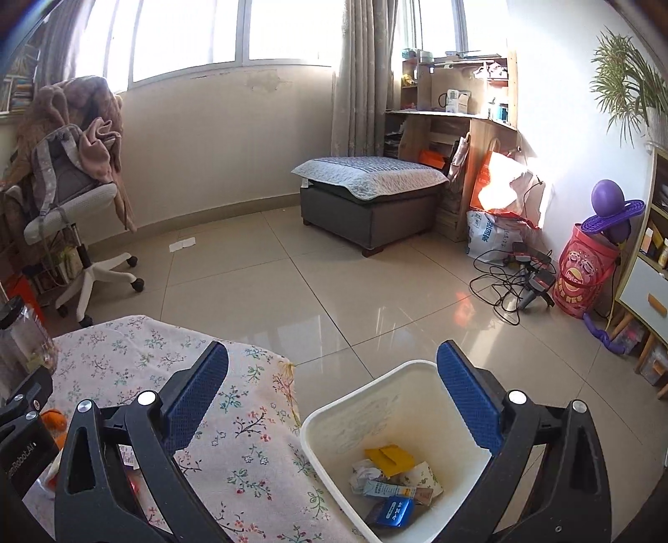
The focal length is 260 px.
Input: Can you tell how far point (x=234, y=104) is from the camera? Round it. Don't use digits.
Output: One hundred thirty-three centimetres.
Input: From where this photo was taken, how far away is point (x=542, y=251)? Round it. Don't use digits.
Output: One hundred four centimetres.
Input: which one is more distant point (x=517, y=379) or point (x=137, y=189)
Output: Point (x=137, y=189).
